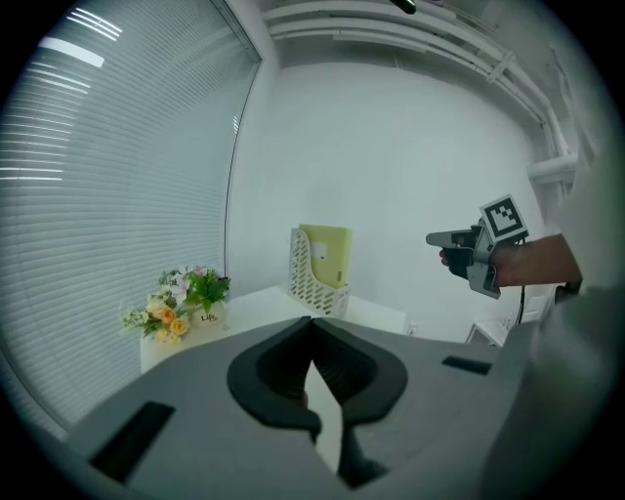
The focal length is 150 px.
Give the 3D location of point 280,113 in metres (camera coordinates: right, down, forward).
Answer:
(-0.279, -1.179, 1.025)

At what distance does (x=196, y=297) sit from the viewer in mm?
319

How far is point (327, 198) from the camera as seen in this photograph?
1007 millimetres

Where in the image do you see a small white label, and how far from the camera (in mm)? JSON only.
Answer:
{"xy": [312, 253], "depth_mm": 574}

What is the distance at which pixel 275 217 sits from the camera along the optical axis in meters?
1.090

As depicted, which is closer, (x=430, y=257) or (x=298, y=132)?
(x=430, y=257)

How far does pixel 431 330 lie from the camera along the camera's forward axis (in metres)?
0.906

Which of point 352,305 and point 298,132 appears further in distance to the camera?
point 298,132

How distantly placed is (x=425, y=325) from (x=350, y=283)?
730 mm

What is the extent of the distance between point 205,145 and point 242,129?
35.3 cm

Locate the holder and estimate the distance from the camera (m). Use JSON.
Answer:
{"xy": [312, 284], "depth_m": 0.560}

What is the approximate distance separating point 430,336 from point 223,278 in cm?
148.8

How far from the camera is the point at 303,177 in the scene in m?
1.030

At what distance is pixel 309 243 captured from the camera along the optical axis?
22.88 inches

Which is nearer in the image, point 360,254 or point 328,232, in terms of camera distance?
point 328,232

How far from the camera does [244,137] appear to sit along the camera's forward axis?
32.80 inches

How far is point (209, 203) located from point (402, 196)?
1225mm

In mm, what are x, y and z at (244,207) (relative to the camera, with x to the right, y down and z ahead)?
(-503, -293, 1020)

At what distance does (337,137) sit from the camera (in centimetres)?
96.5
